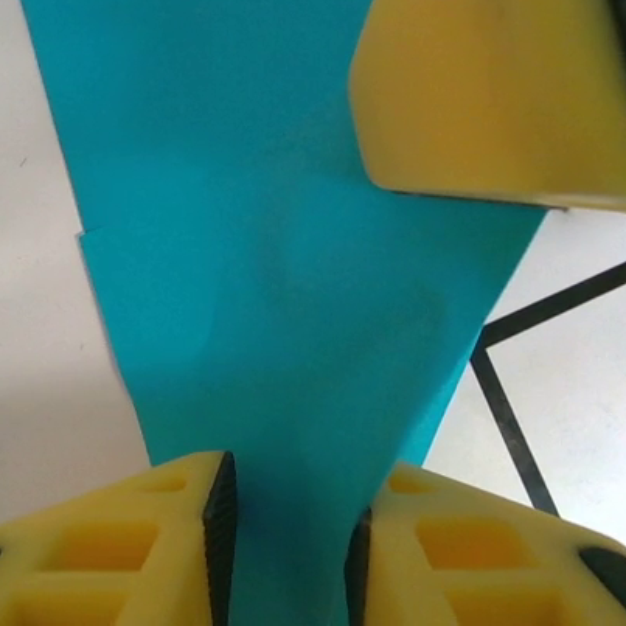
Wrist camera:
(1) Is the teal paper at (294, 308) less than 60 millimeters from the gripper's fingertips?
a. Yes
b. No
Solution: a. Yes
